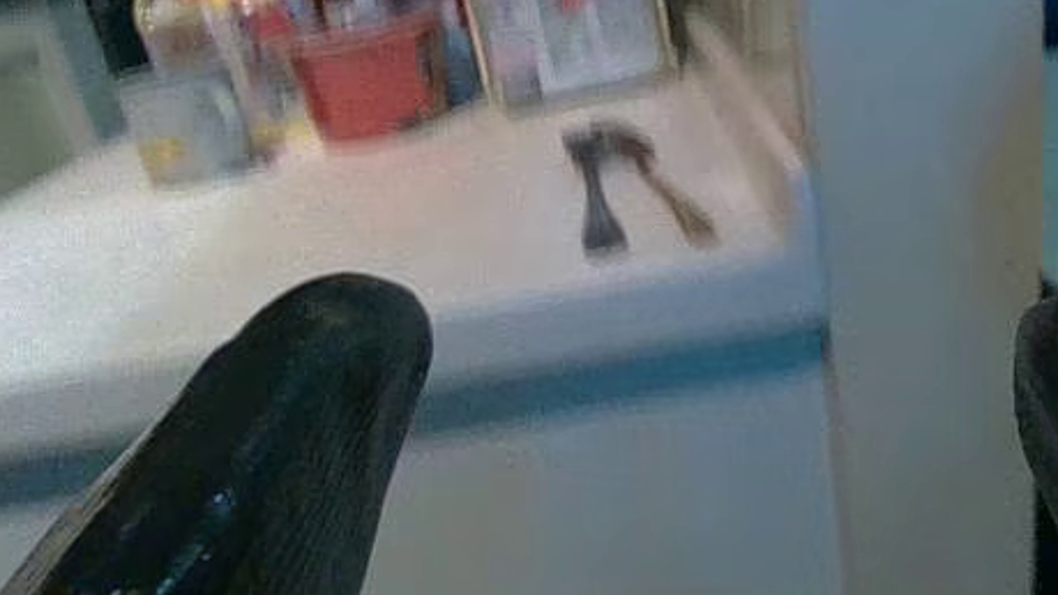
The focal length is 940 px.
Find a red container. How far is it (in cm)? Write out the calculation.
Location: (402, 95)
Opposite edges: (304, 94), (440, 67)
Size in the image = sqrt((440 - 304)^2 + (94 - 67)^2) = 139 px
Actual size: about 10.0 cm
Depth = focal length * actual size / size in the image = 940 * 10.0 / 139 = 67.6 cm
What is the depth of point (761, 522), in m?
0.470
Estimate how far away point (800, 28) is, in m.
0.361
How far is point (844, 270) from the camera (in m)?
0.401
